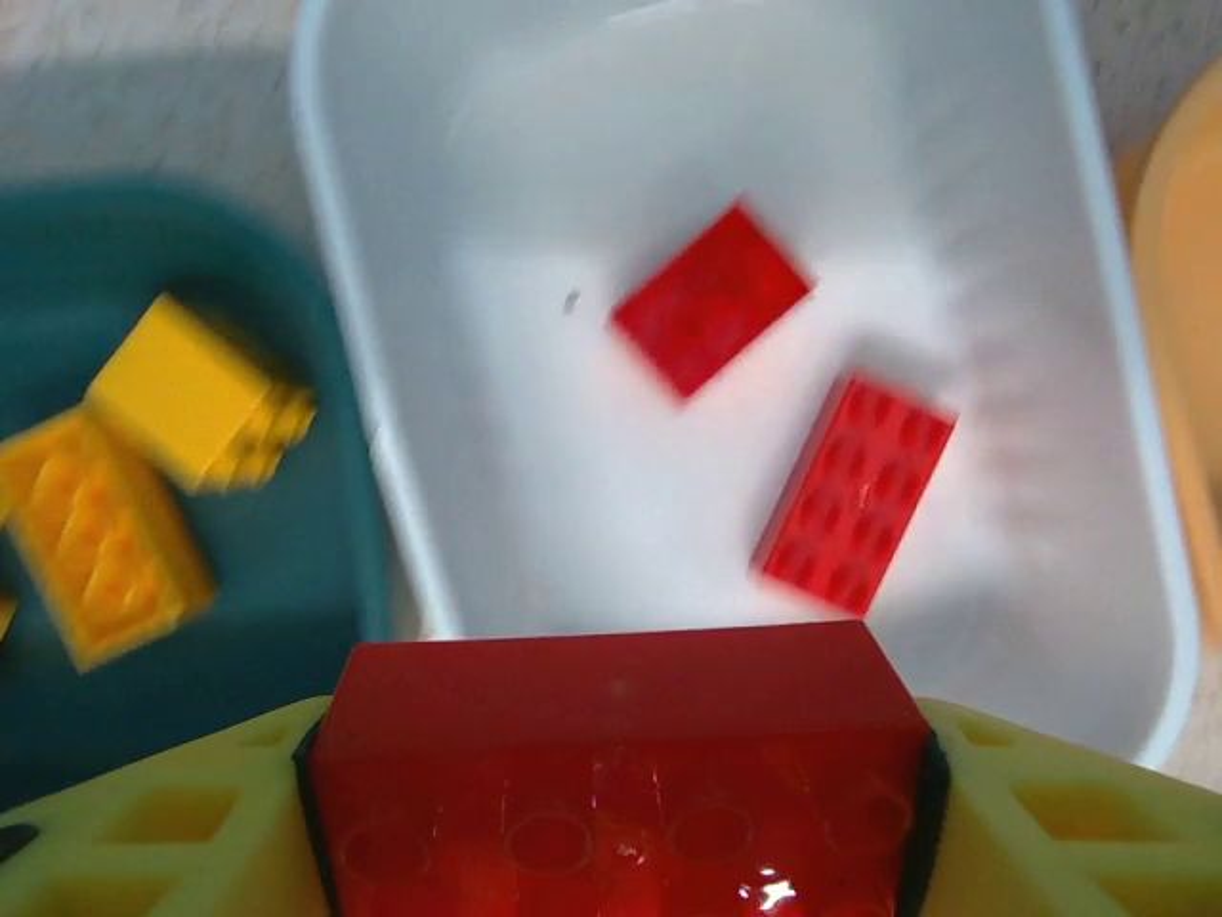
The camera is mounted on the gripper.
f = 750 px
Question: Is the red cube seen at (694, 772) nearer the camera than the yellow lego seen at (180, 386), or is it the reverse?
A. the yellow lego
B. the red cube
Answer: B

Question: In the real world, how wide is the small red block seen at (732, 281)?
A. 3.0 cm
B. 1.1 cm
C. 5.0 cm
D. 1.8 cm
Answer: A

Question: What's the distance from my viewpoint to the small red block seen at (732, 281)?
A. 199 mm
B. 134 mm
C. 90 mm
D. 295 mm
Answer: A

